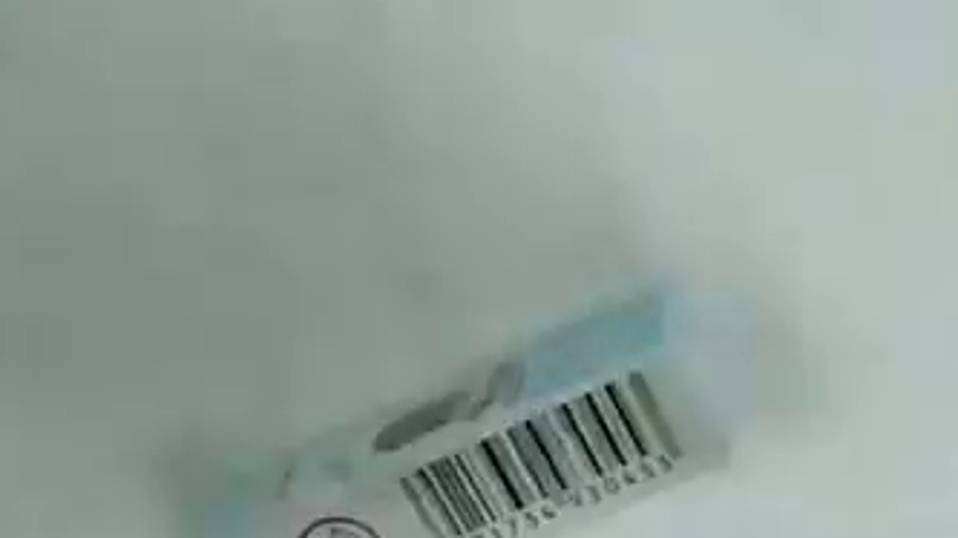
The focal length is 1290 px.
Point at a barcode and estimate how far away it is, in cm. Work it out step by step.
Location: (602, 441)
Edge pixels: (422, 520), (666, 416)
Size in pixels = sqrt((666 - 422)^2 + (520 - 416)^2) = 265 px
Actual size ≈ 3.5 cm
Depth = focal length * actual size / size in pixels = 1290 * 3.5 / 265 = 17.0 cm
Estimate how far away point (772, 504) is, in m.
0.173
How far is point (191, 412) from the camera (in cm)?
16.7
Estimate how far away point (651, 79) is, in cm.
15.1
